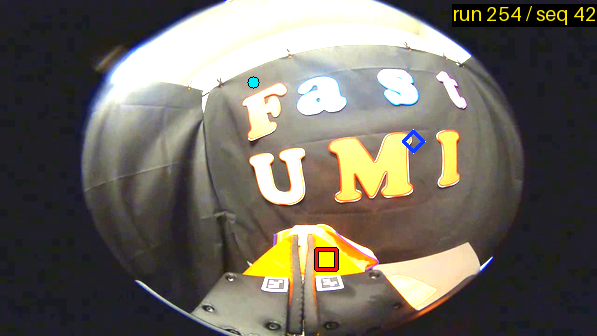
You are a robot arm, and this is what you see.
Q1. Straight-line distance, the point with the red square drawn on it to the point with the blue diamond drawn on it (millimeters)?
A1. 712

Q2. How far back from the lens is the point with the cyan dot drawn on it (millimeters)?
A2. 776

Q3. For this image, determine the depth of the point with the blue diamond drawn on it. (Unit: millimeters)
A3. 546

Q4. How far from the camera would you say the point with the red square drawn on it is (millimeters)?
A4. 92

